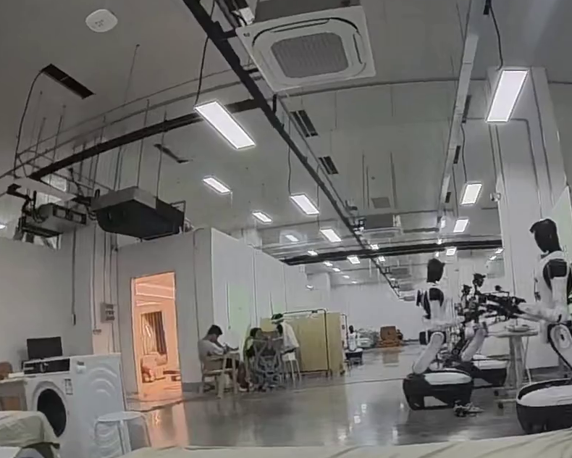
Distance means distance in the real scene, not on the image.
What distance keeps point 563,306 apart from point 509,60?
5588 millimetres

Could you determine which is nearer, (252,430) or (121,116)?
(252,430)

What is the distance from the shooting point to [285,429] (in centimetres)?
396.5

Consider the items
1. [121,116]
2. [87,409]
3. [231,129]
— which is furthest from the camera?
[121,116]

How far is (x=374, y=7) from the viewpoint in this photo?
5.508m

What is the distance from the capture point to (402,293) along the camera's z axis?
8.085 metres

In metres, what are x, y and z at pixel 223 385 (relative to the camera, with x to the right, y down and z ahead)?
(-1.202, 2.647, 6.962)

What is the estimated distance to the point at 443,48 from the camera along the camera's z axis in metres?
6.162

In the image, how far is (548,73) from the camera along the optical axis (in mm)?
6258

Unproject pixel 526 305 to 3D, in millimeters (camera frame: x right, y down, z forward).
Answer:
(1537, 445, 2312)

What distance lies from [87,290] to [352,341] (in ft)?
17.923

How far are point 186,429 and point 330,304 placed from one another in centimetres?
470.9

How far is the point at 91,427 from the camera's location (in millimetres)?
2612

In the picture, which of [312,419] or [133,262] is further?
[133,262]

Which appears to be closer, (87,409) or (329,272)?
(87,409)

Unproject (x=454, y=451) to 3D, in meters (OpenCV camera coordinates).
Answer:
(0.445, 0.605, 0.943)

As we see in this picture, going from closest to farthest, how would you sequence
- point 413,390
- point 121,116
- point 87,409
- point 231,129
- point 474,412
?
point 87,409, point 474,412, point 413,390, point 231,129, point 121,116

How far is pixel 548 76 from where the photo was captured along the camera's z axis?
634.9 cm

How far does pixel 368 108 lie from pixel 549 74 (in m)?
3.462

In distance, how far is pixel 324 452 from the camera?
1.112m

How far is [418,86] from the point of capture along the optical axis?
724.9 cm

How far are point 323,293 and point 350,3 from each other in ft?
21.015

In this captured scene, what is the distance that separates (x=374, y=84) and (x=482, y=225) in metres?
3.706
